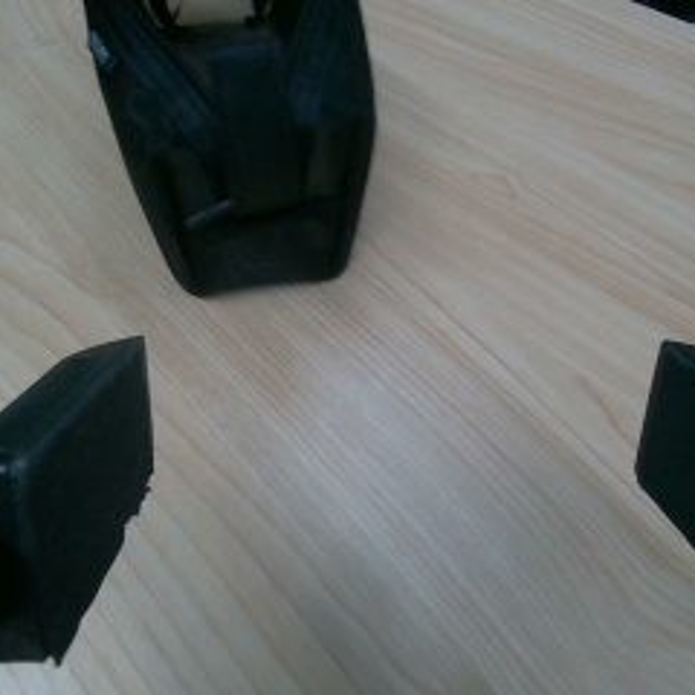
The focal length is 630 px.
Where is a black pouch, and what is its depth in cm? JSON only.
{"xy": [241, 102], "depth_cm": 15.7}
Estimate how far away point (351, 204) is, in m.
0.196
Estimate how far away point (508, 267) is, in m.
0.221
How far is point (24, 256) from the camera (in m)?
0.222
